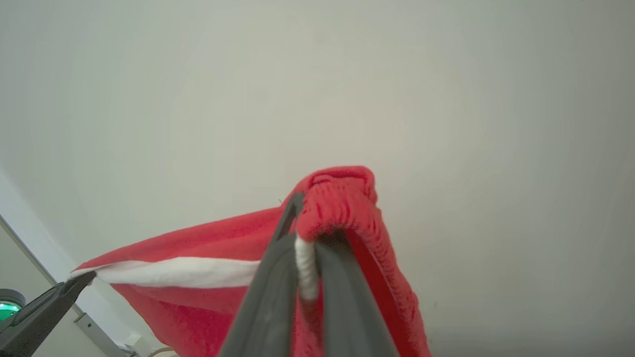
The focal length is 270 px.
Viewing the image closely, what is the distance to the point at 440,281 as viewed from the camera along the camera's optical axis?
361mm

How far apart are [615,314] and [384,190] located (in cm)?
31.5

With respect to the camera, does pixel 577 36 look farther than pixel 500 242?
No

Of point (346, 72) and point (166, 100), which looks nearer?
point (346, 72)

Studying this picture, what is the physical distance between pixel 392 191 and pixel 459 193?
75mm

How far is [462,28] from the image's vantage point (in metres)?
0.251

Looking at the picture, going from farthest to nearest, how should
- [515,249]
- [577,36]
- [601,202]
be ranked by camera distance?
[515,249] → [601,202] → [577,36]

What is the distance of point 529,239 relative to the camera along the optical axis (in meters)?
0.298

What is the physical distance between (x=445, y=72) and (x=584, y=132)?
0.141m

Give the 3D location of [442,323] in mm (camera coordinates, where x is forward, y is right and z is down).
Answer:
(385, 189, 218)

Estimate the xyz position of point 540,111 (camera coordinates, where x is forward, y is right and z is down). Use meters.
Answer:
(0.250, 0.212, -0.064)

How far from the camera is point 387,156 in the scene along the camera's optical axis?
321 millimetres

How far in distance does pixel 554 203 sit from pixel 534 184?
32mm

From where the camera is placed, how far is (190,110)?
408 millimetres

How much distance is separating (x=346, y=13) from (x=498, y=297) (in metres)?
0.400

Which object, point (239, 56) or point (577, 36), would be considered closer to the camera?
point (577, 36)

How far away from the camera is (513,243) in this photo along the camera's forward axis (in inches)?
12.06

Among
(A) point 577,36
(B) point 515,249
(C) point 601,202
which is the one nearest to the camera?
(A) point 577,36

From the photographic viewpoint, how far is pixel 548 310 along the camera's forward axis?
12.61 inches

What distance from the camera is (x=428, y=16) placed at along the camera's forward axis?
0.886 feet

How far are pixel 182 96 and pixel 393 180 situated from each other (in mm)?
323

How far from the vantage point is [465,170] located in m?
0.295

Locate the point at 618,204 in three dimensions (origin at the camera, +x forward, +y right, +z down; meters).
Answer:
(0.254, 0.306, 0.026)
